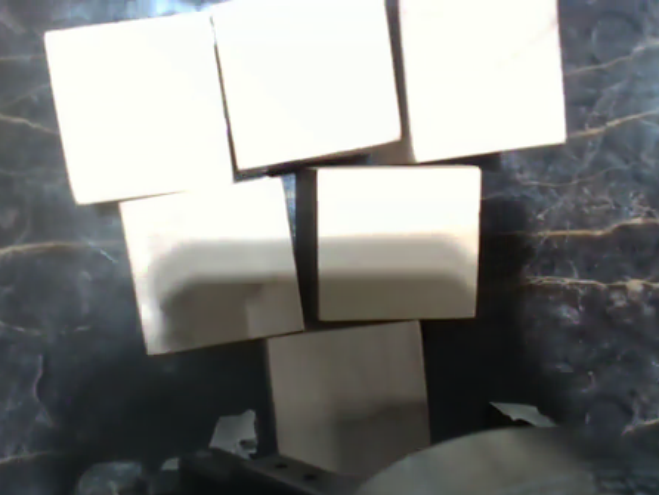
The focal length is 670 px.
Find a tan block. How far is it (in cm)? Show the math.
Pixel: (306, 58)
Edge pixels: (225, 88), (391, 61)
Apparent span = sqrt((391 - 225)^2 + (88 - 61)^2) = 168 px
Actual span: about 4.9 cm
Distance = focal length * actual span / apparent span = 670 * 4.9 / 168 = 19.5 cm
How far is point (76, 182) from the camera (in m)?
0.198
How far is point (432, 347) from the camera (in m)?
0.261
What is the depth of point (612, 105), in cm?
25.1
